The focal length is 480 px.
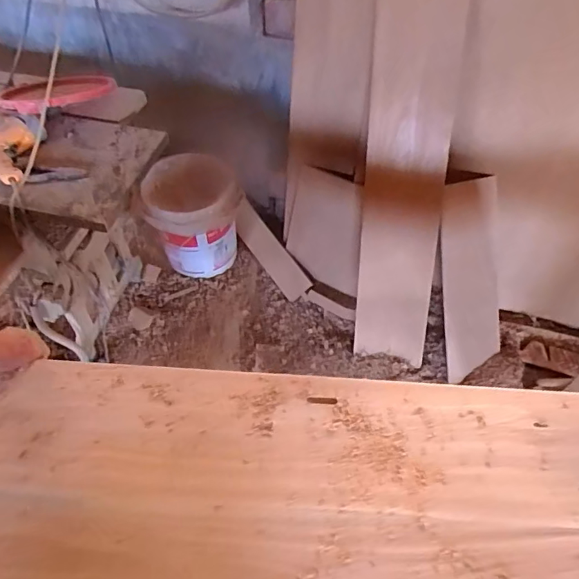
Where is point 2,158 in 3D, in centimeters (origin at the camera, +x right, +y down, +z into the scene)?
(-65.4, -29.9, 109.5)

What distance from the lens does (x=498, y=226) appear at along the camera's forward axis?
153.9 cm

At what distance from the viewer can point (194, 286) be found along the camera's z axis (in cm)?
184.5

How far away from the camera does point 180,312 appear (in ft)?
5.84

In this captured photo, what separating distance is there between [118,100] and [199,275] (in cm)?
68.0

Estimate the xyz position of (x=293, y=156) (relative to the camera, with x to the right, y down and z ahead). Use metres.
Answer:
(0.013, -0.454, 1.640)

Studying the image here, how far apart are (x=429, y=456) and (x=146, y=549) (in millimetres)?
345

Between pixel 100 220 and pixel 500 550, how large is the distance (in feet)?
3.13

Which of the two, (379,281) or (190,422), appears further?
(379,281)

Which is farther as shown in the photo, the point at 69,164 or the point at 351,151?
the point at 351,151

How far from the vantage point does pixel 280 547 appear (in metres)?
0.54

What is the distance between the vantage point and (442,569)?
1.728 feet

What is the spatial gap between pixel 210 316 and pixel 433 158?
0.96 meters

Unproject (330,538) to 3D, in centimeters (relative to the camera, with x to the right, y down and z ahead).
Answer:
(4.5, 27.7, 54.2)

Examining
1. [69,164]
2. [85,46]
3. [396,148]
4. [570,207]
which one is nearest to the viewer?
[69,164]

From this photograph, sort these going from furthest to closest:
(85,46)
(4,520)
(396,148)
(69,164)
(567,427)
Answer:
(85,46)
(396,148)
(69,164)
(567,427)
(4,520)

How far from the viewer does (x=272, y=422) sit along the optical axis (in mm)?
624

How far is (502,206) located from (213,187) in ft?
3.26

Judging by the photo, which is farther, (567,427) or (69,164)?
(69,164)

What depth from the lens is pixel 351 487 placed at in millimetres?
576

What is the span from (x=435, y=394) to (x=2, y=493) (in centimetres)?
54.5

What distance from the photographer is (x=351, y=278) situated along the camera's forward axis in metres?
1.72

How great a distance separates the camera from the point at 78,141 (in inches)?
49.11
